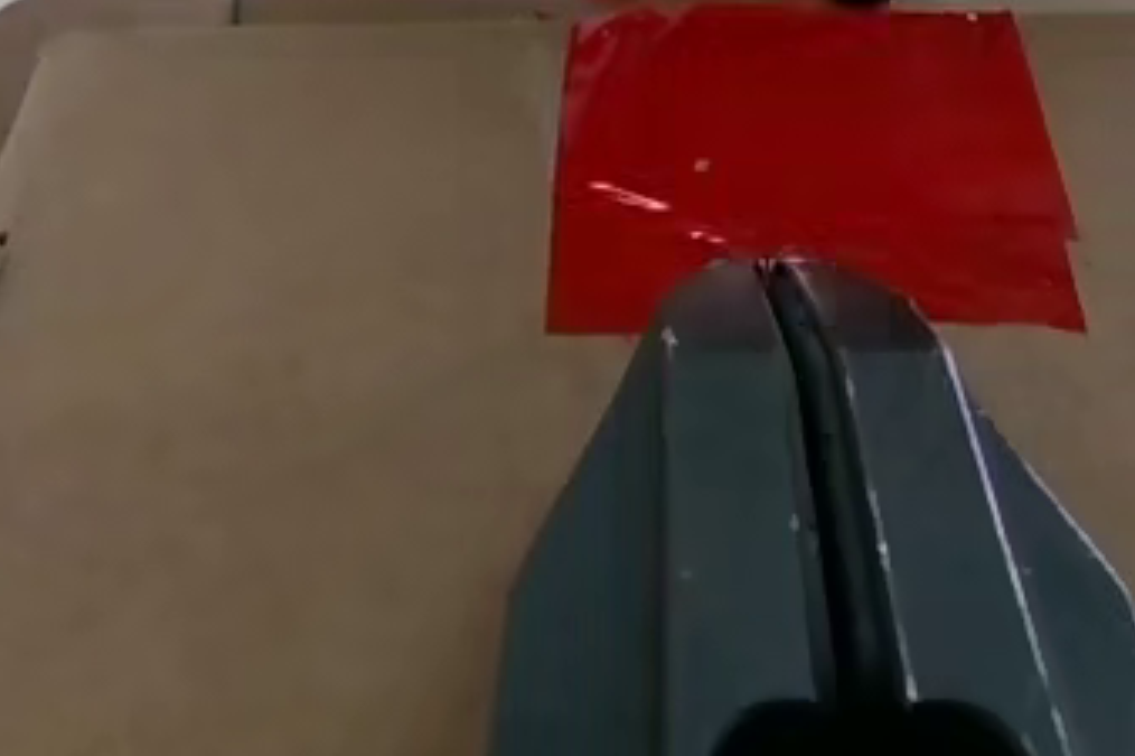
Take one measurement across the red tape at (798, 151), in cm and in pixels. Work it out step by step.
Actual size ≈ 4.6 cm
Edges: (557, 153), (1051, 149)
Size in pixels = √((1051 - 557)² + (153 - 149)²) = 494 px
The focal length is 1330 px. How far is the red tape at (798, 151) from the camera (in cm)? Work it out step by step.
Depth = focal length · actual size / size in pixels = 1330 · 4.6 / 494 = 12.4 cm
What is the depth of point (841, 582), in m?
0.06
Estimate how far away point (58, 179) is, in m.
0.12
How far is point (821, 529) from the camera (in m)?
0.06
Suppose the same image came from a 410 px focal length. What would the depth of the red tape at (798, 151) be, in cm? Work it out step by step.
Depth = focal length · actual size / size in pixels = 410 · 4.6 / 494 = 3.8 cm
